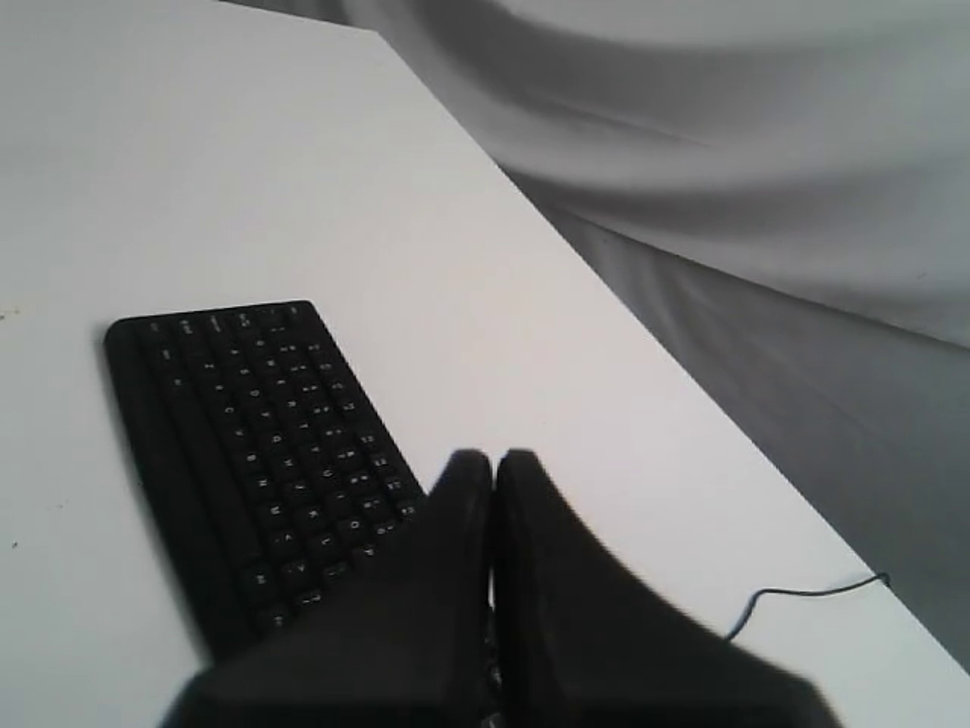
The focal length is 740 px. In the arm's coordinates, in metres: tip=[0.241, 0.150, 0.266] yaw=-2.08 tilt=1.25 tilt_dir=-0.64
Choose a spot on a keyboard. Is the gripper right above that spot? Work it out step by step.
Keyboard: pixel (278, 481)
Where the gripper would land: below the image
Error right in the image ≈ -0.019 m
Error up in the image ≈ 0.206 m
Image right, in the arm's axes = (cos(yaw), sin(yaw)) = (cos(-2.08), sin(-2.08)) = (-0.487, -0.873)
Image up, in the arm's axes = (-sin(yaw), cos(yaw)) = (0.873, -0.487)
Move = error right × image right + error up × image up = -0.019 × (-0.487, -0.873) + 0.206 × (0.873, -0.487) = (0.189, -0.084) m
Target = tip + move = (0.241, 0.150) + (0.189, -0.084) = (0.430, 0.066) m
Length of the move = √(0.189² + (-0.084)²) = 0.207 m
Lined up (within 0.02 m)? 0.207 ≥ 0.02, so no
